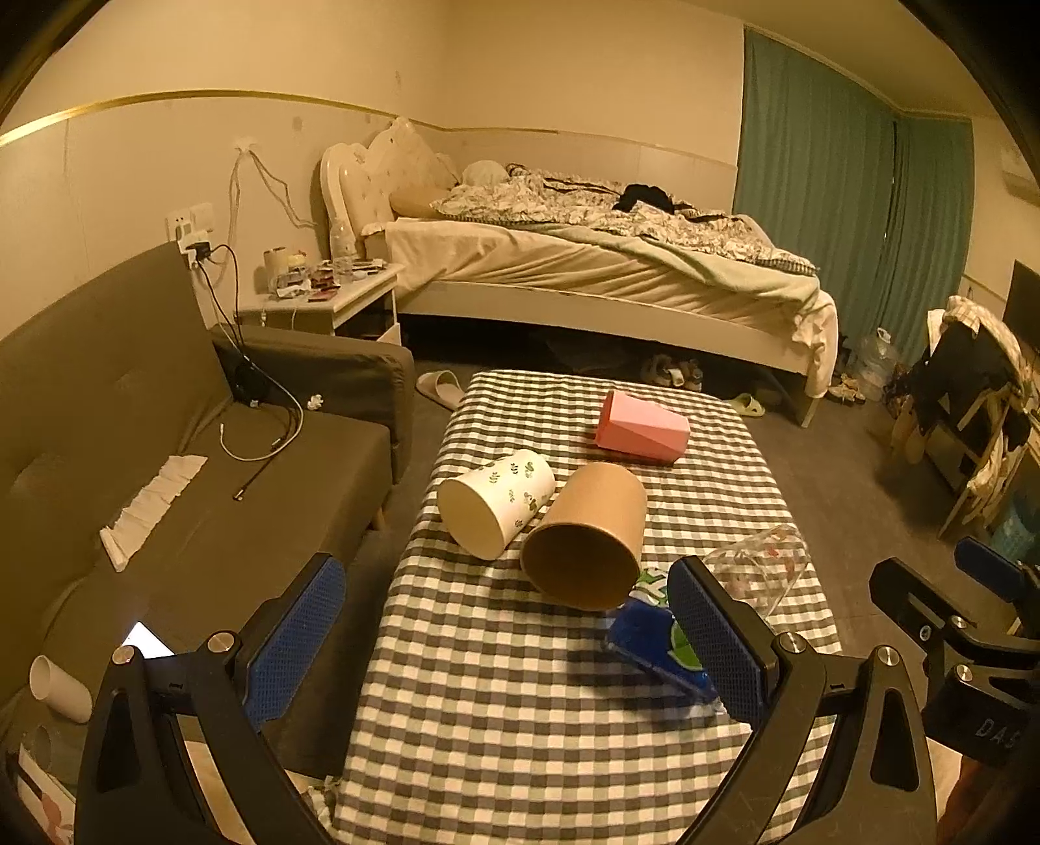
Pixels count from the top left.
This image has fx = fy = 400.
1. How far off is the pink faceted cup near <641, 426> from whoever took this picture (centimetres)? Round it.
40 cm
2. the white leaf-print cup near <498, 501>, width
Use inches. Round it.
2 in
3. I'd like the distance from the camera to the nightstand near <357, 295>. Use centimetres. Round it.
103 cm
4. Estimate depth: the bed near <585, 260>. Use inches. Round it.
50 in
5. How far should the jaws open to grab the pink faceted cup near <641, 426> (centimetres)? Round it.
6 cm
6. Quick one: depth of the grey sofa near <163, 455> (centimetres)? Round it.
64 cm
